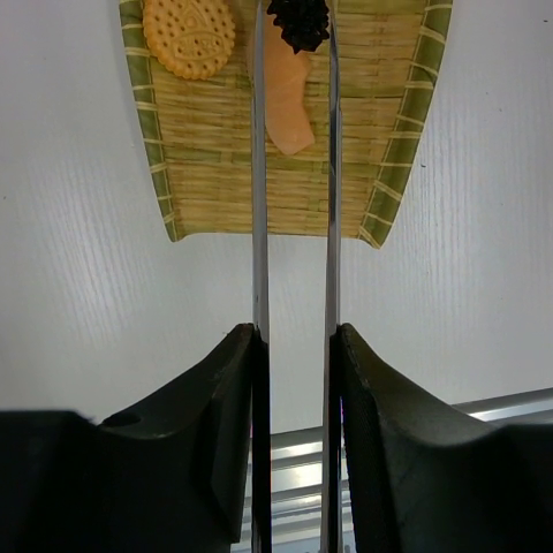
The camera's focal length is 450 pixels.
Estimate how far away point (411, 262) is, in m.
0.303
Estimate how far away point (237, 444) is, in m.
0.116
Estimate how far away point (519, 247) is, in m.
0.304
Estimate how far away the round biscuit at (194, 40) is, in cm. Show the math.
Real span ≈ 4.6 cm
Endpoints: (145, 40), (234, 40)
Apparent span = 234 - 145 = 89 px
Depth = focal length × real span / apparent span = 450 × 4.6 / 89 = 23.3 cm
